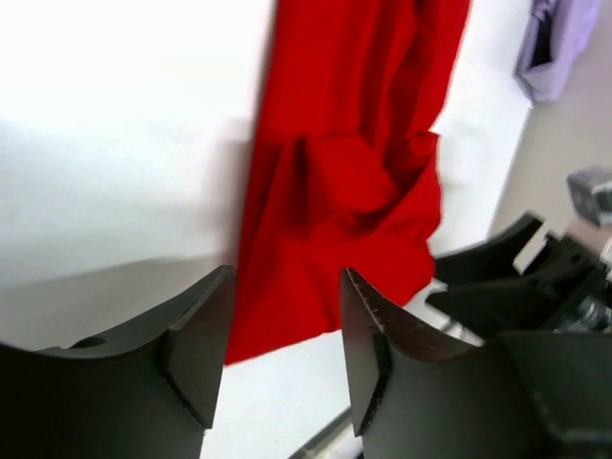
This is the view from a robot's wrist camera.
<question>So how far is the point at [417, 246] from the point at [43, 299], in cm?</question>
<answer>24.8</answer>
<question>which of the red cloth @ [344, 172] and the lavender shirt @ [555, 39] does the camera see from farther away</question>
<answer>lavender shirt</answer>
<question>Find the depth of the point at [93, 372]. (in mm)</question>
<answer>50</answer>
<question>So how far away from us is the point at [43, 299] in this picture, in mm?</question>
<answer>134</answer>
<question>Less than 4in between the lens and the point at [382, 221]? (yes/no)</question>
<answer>No</answer>
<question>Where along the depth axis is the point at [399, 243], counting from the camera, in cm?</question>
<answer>28.1</answer>
